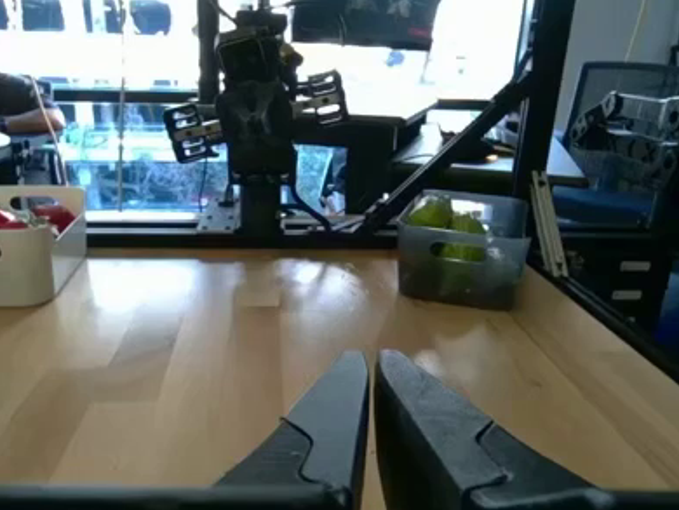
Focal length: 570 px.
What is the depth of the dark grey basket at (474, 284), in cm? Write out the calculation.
Actual size ≈ 13.0 cm
Edges: (399, 242), (525, 255)
Size in the image = √((525 − 399)² + (255 − 242)²) = 127 px
Distance from the camera = focal length × actual size ÷ size in the image = 570 × 13.0 ÷ 127 = 58.3 cm
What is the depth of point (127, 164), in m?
3.416
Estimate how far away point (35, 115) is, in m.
2.581
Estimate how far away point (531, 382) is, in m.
0.470
